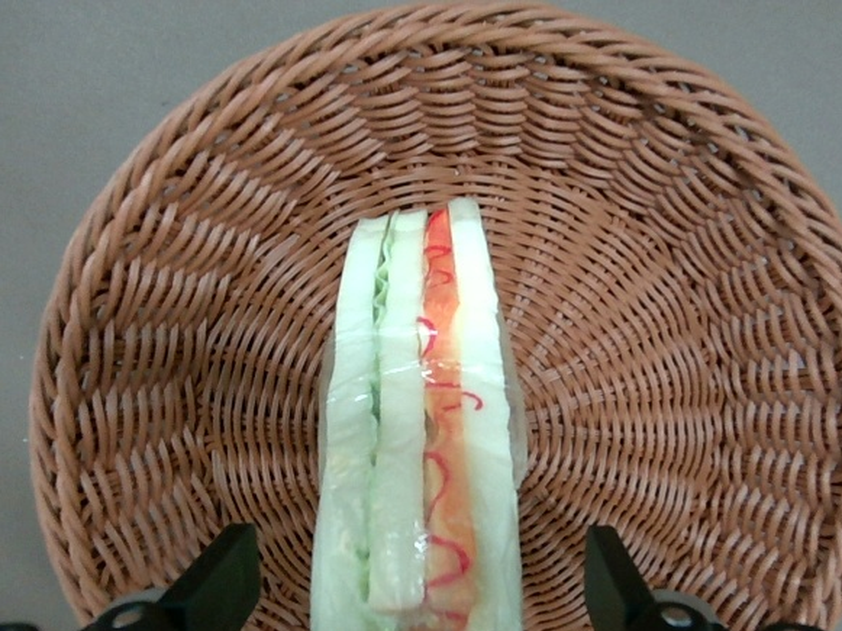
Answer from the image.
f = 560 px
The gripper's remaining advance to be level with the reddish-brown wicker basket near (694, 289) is 8.3 cm.
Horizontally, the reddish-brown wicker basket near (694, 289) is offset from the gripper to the right.
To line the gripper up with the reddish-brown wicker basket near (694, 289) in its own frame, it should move 10.8 cm right and 6.7 cm up.
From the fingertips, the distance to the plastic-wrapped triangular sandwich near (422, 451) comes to 4.0 cm.
